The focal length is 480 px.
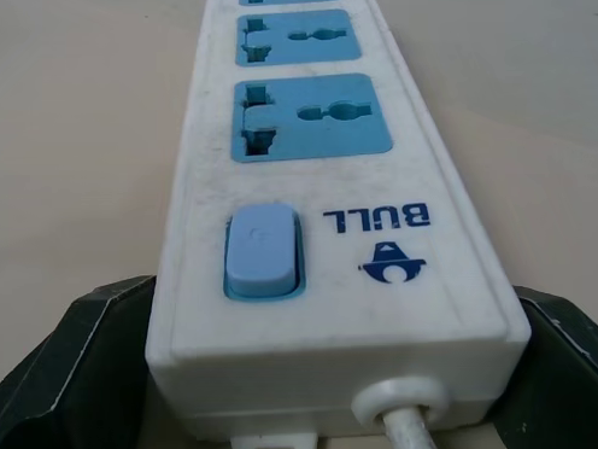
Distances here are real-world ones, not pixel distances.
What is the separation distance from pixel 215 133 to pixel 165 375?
0.175 feet

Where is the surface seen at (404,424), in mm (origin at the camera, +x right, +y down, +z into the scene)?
(16, 30, 71)

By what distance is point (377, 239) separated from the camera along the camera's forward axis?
78mm

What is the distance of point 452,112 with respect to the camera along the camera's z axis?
158mm

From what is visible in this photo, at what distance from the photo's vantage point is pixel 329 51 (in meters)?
0.121

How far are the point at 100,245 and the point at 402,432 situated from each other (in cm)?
8.1

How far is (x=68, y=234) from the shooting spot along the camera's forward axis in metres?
0.115

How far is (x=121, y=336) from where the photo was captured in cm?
7.3

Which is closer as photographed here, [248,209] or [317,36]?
[248,209]

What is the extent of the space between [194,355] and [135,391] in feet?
0.071

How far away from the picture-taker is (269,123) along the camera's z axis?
0.329 feet

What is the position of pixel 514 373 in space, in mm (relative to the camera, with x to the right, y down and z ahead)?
(35, 24, 78)

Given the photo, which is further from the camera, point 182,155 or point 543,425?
point 182,155

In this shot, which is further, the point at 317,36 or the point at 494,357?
the point at 317,36

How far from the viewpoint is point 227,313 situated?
0.068 metres

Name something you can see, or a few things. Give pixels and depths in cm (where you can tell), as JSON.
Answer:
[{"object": "small blue switch", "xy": [261, 252], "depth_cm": 7.2}, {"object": "long white power strip", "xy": [303, 173], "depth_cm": 8.9}, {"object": "thin white cord", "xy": [411, 439]}]

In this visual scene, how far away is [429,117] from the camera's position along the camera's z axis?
103mm

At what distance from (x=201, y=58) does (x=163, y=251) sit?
0.219 feet
